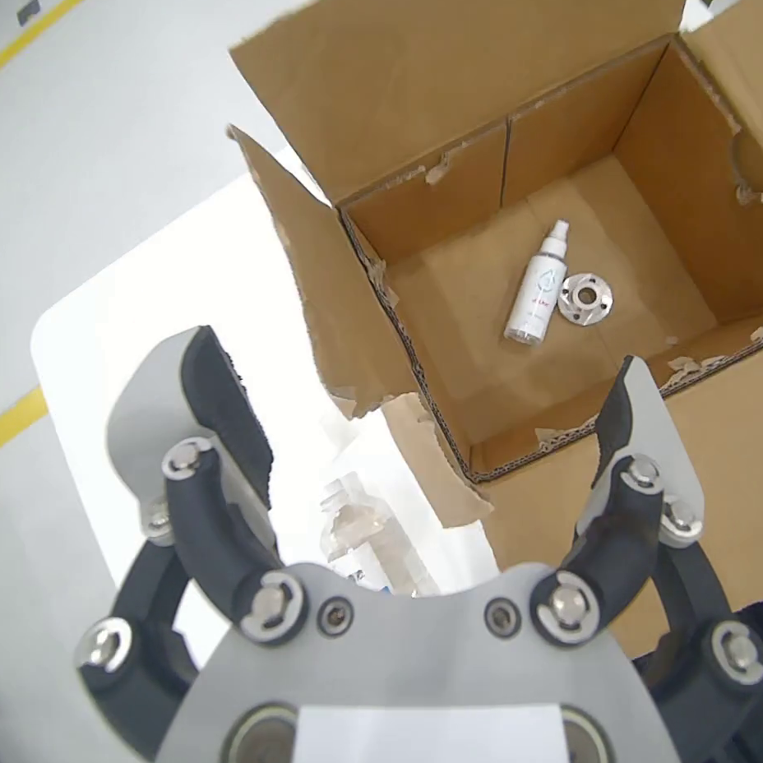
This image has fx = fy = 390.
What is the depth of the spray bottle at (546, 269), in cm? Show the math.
Actual span ≈ 13.9 cm
Opposite edges: (521, 343), (564, 220)
Span in pixels = √((564 − 521)² + (343 − 220)²) = 130 px
Distance = focal length × actual span ÷ span in pixels = 390 × 13.9 ÷ 130 = 41.7 cm
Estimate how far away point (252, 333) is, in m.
0.473
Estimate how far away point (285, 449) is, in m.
0.452
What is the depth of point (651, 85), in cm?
32.5
